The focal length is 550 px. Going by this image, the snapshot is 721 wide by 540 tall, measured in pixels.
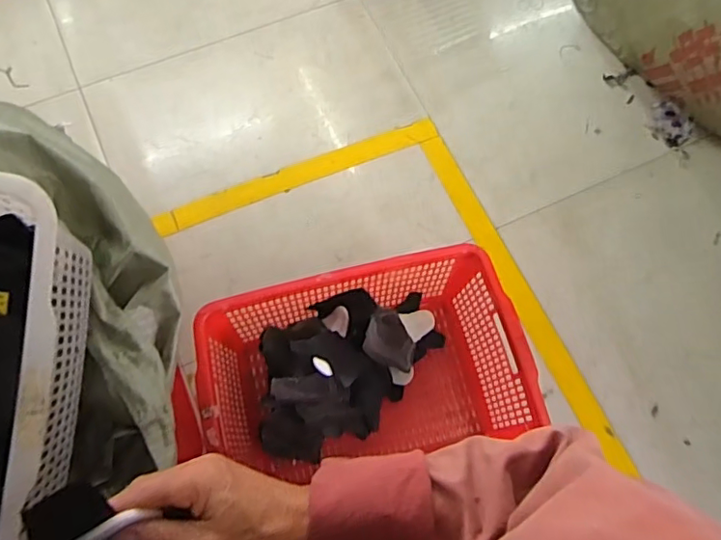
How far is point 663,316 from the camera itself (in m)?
1.269

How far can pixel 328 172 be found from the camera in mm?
1380

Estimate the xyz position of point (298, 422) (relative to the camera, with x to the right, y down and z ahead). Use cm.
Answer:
(-11.7, 29.0, 105.3)

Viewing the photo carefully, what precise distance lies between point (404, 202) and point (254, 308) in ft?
1.607

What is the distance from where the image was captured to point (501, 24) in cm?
154.9

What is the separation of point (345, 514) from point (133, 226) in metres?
0.518

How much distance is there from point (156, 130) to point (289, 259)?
471mm

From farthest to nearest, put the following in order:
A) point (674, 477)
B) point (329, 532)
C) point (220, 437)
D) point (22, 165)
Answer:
1. point (674, 477)
2. point (220, 437)
3. point (22, 165)
4. point (329, 532)

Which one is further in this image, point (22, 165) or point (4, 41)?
point (4, 41)

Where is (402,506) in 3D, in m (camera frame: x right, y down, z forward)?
(0.030, 0.170, 0.398)

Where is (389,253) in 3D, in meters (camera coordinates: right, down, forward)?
(0.070, -0.041, 1.337)

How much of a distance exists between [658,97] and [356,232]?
0.866 metres

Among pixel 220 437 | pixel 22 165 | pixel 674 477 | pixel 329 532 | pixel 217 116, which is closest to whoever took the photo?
pixel 329 532

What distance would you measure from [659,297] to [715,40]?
567mm

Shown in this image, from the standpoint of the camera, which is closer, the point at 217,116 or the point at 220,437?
the point at 220,437

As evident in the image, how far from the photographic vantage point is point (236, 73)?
146.5 centimetres

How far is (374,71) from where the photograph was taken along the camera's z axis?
1476mm

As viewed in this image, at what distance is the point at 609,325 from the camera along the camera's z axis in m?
1.253

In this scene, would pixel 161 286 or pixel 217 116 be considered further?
pixel 217 116

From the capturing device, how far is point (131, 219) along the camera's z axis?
2.469 feet

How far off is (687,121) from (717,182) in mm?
174

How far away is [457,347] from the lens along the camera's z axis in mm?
1212

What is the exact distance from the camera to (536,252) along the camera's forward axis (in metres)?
1.300
